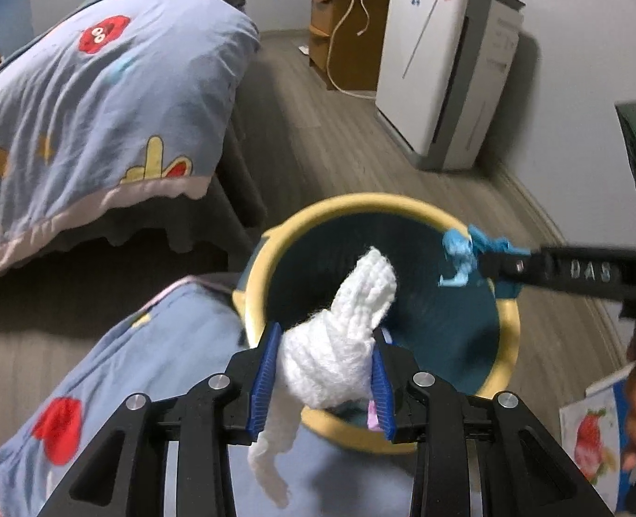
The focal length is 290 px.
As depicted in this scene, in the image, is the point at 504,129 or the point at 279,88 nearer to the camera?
the point at 504,129

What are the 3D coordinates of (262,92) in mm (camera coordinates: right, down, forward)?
(-254, -751, 1127)

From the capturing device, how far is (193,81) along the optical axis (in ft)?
0.669

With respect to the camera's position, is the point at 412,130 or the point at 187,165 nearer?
the point at 187,165

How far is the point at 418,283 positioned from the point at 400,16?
0.804 meters

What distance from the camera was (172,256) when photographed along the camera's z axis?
1.878 ft

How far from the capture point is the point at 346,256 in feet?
1.165

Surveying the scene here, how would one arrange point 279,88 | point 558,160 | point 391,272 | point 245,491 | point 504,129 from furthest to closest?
1. point 279,88
2. point 504,129
3. point 558,160
4. point 245,491
5. point 391,272

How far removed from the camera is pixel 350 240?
1.111 feet

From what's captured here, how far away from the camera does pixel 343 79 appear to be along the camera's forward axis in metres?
1.109

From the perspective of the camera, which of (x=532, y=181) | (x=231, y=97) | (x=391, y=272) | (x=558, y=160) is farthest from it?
(x=532, y=181)

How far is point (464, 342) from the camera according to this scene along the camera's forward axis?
306mm

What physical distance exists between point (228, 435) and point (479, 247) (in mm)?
182

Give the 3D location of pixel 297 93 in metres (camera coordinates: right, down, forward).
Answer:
(-0.096, -0.731, 1.119)

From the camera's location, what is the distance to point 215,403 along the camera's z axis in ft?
0.214

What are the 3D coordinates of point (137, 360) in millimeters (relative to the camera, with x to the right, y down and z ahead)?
(-169, 95, 216)

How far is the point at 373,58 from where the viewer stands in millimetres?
1020

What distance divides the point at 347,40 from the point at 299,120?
0.454m

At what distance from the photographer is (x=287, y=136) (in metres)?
0.878

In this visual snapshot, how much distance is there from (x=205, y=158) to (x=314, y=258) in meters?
0.160

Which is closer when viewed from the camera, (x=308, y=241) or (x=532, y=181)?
(x=308, y=241)

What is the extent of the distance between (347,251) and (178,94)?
0.847 ft

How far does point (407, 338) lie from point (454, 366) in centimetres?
13.8
